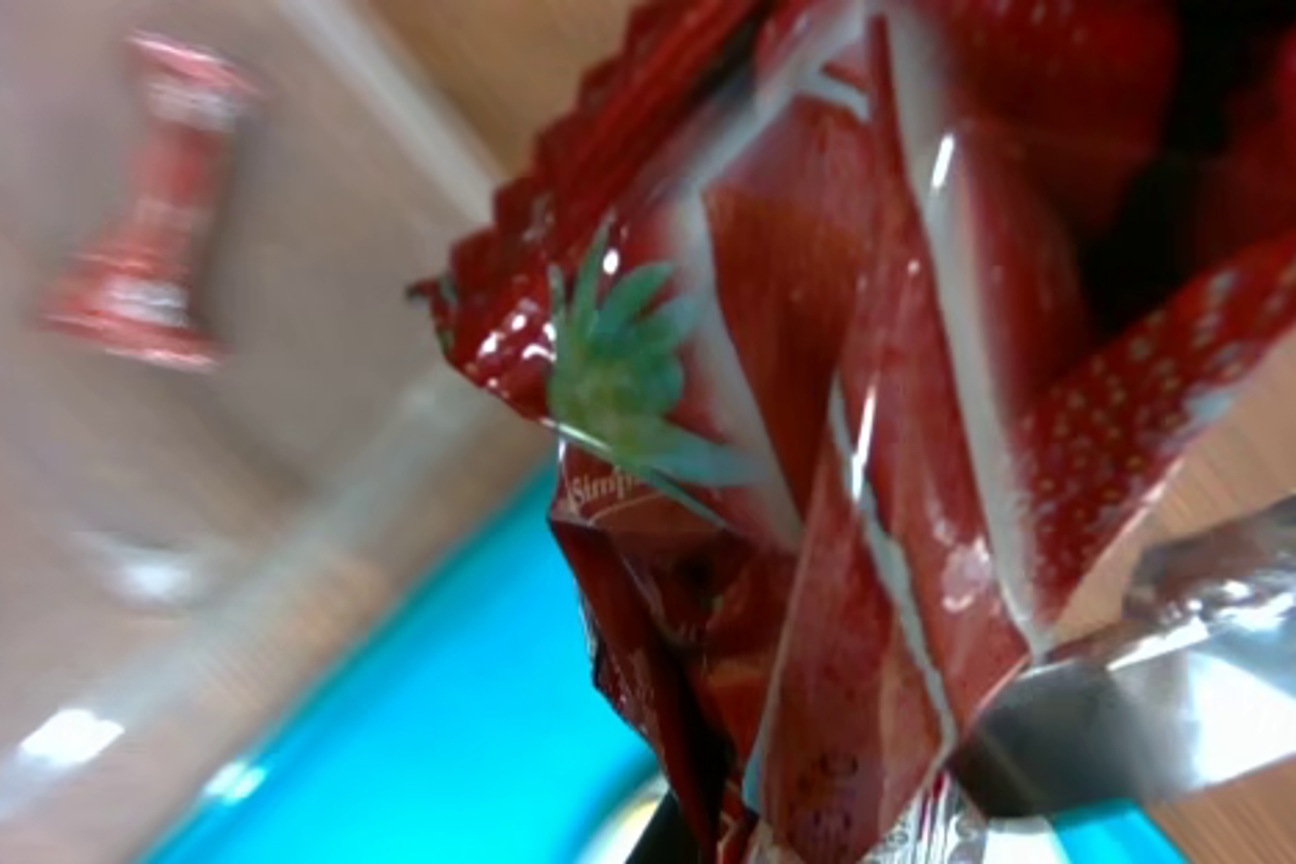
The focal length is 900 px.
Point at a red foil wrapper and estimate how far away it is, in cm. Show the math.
Position in the image: (123, 306)
Opposite edges: (126, 356), (217, 57)
Apparent size = √((217 - 126)² + (356 - 57)²) = 313 px
True size ≈ 9.0 cm
Depth = focal length · true size / apparent size = 900 · 9.0 / 313 = 25.9 cm
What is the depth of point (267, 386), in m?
0.273
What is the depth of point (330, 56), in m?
0.258
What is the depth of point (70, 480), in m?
0.272
